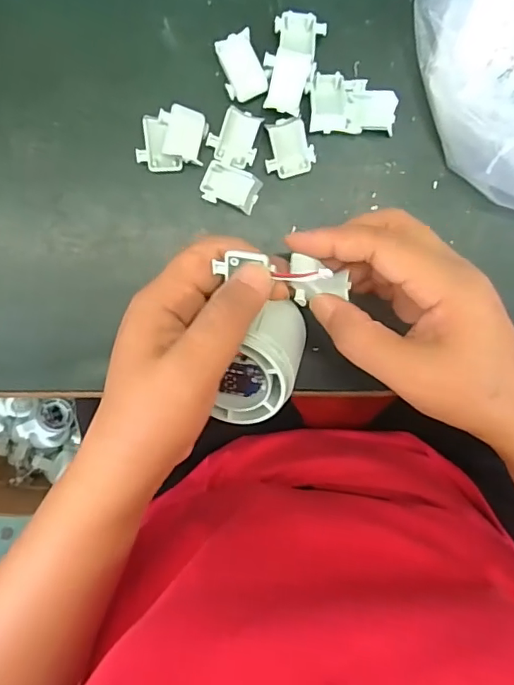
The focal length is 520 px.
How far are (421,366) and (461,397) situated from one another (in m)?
0.022

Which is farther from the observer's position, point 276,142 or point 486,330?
point 276,142

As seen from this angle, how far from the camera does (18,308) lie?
324 mm

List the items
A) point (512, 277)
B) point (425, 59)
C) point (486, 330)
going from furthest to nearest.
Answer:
point (512, 277) → point (425, 59) → point (486, 330)

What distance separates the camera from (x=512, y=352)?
0.795ft

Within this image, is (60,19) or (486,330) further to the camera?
(60,19)

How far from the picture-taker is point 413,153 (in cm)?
31.9

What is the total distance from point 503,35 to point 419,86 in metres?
0.050

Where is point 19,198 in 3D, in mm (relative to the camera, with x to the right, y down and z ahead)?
(-145, -88, 319)

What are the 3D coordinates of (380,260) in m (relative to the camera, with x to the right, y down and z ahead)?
(0.058, -0.038, 0.245)

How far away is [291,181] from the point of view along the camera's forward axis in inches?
12.57

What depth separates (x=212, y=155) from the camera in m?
0.311

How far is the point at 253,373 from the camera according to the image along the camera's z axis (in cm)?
25.1

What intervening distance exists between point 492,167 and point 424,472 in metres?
0.218

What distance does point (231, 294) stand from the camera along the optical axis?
0.226 meters

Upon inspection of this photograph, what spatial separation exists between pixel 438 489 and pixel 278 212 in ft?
0.754

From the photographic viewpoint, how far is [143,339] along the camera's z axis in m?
0.234

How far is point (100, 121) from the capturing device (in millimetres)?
308

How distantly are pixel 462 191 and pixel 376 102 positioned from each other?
0.075 m

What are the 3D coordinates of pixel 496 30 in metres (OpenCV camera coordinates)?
(0.134, -0.174, 0.293)

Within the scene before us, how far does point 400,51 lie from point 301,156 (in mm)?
87

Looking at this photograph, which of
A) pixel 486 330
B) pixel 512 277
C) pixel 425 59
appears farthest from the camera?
pixel 512 277

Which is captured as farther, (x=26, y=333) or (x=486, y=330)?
(x=26, y=333)
